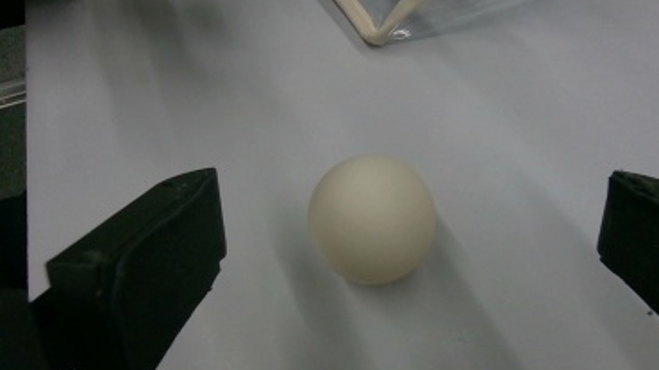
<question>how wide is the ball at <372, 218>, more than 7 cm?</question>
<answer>no</answer>
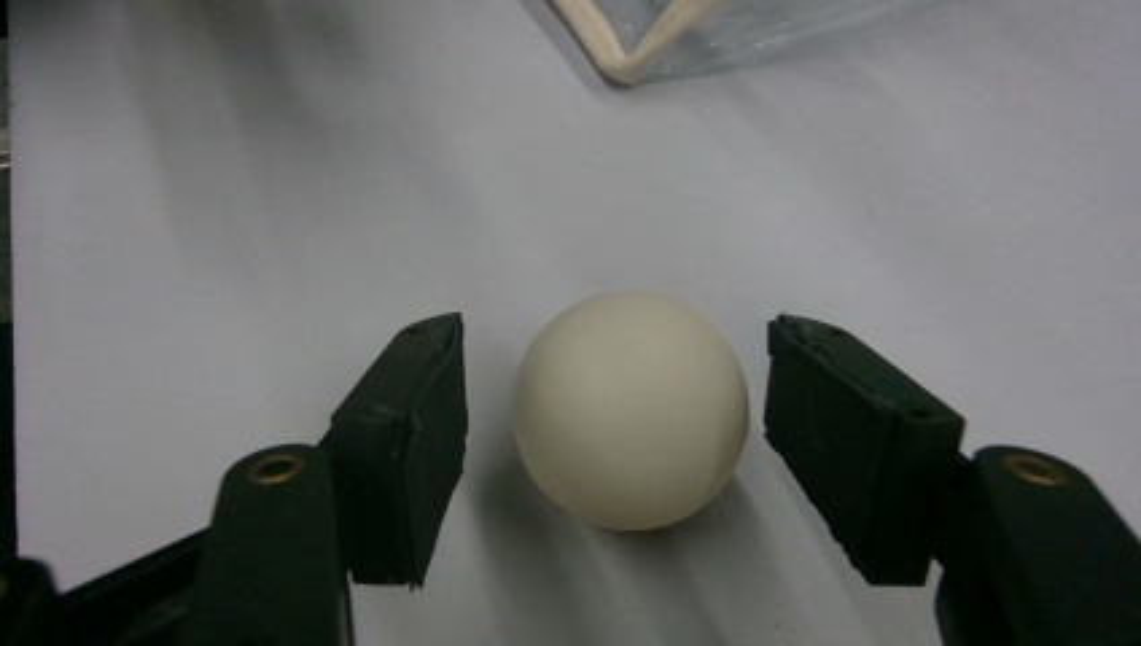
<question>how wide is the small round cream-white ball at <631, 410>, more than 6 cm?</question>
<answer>no</answer>
